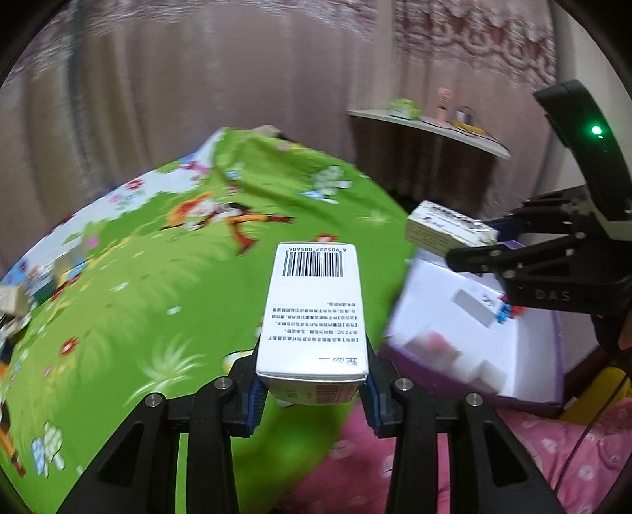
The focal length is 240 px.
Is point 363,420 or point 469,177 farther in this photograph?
point 469,177

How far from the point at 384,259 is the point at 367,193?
5.98 inches

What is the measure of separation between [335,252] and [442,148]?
5.233ft

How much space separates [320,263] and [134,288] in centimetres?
29.9

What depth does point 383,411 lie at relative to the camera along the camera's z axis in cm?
6.5

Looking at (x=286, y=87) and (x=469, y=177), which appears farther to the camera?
(x=469, y=177)

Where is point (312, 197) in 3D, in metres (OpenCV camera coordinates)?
(0.000, -0.128, 0.398)

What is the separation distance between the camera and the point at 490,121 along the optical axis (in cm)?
86.9

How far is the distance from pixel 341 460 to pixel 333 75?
1022 mm

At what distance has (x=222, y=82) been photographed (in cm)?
48.3

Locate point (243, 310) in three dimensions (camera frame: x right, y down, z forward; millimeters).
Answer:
(-73, 40, 247)

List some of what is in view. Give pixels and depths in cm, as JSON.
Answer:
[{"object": "barcode", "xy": [313, 263], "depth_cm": 10.8}, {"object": "green cartoon bedsheet", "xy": [158, 276], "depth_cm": 28.6}, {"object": "white shelf", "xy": [431, 126], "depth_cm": 73.3}, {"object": "white box", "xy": [454, 316], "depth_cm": 35.6}, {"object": "pink quilt", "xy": [355, 468], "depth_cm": 15.8}]

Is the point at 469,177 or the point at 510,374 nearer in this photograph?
the point at 510,374

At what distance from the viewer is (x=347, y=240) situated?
331mm

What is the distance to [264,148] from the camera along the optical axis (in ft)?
1.411

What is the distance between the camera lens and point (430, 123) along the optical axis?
783mm

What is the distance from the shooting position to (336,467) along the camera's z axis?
160 mm

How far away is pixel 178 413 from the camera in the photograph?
0.202ft
